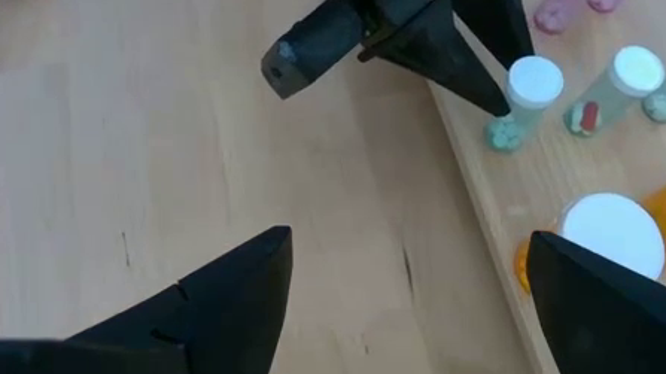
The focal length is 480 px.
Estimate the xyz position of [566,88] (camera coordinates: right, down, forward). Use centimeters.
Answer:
(15.1, -6.3, 29.8)

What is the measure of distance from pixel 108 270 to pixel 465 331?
0.720 feet

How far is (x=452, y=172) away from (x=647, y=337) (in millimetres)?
266

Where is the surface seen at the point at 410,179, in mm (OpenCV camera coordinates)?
(53, -5, 323)

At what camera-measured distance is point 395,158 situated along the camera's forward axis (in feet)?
1.076

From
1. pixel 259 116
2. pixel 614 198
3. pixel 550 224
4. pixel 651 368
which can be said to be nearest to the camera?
pixel 651 368

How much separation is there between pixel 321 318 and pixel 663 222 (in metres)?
0.191

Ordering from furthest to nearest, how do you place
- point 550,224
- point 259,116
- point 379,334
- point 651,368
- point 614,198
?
1. point 259,116
2. point 379,334
3. point 550,224
4. point 614,198
5. point 651,368

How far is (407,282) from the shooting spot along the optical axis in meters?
0.301

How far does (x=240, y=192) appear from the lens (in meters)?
0.318

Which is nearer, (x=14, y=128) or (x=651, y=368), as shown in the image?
(x=651, y=368)

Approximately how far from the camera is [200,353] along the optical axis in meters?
0.065

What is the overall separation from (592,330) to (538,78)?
177 mm

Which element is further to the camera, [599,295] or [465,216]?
[465,216]

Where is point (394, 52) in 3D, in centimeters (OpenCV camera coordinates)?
(3.0, -6.6, 23.5)

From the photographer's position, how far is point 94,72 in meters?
0.343

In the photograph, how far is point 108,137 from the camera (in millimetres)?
328

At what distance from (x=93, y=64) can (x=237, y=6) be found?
4.32 inches

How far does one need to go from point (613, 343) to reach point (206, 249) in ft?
0.864

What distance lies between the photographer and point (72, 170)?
12.60 inches

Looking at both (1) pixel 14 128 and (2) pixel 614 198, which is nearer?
(2) pixel 614 198

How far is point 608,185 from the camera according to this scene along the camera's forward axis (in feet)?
0.911

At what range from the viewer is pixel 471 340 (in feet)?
0.955
